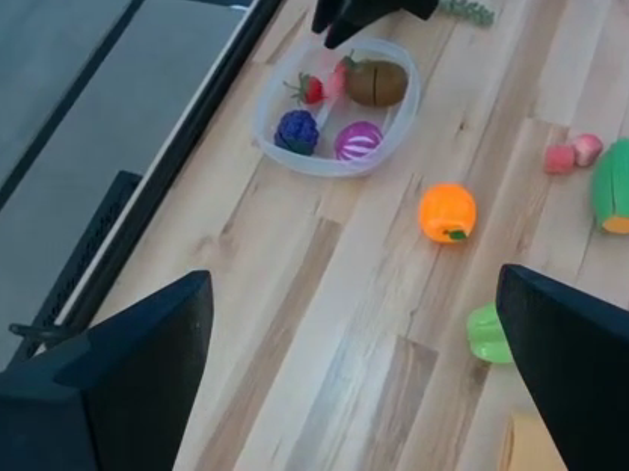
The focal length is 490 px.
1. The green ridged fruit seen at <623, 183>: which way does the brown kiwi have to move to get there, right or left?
right
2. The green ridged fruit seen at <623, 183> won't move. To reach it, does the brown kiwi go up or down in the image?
down
